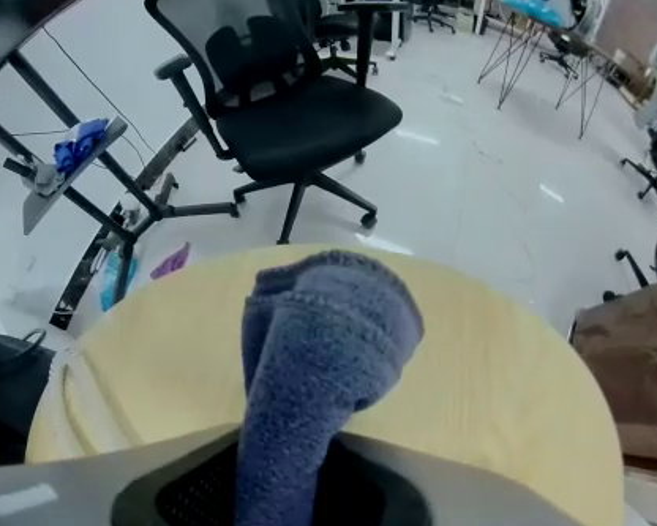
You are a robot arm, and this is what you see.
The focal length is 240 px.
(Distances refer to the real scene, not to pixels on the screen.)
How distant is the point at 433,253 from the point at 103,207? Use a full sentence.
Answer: In the real scene, the point at 103,207 and the point at 433,253 are separated by 161.6 cm, point to point.
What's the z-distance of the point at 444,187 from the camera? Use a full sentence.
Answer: The point at 444,187 appears at a camera distance of 113.5 cm.
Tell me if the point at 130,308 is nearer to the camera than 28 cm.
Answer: yep
